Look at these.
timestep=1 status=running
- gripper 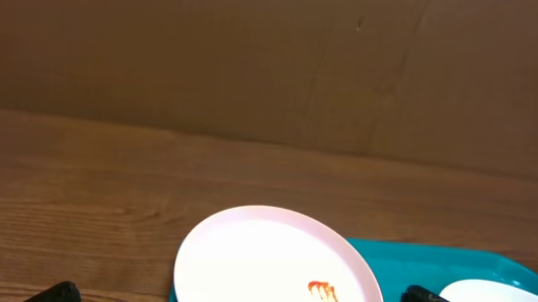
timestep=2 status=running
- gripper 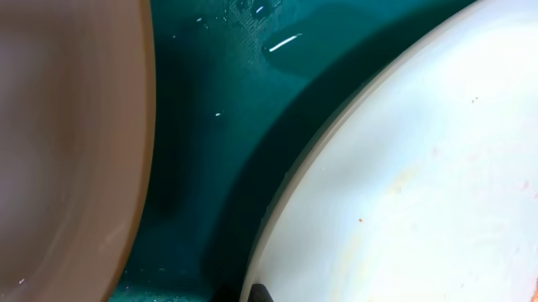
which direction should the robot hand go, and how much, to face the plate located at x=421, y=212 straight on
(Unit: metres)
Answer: Right by 0.057 m / up by 0.019 m.
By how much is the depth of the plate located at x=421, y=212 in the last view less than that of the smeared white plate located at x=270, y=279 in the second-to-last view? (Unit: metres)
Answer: 0.206 m.
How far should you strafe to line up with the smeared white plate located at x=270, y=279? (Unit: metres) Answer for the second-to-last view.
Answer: Right by 0.028 m.
